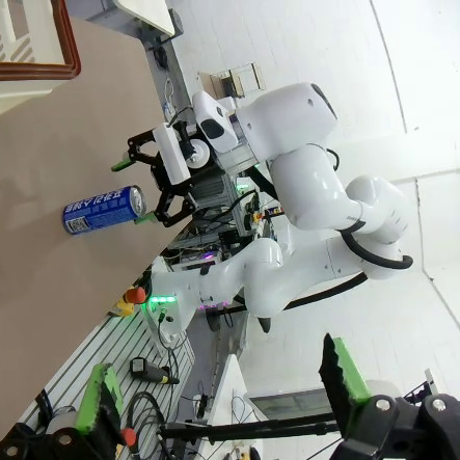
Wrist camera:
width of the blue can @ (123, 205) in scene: 4.8 cm
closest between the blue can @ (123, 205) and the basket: the basket
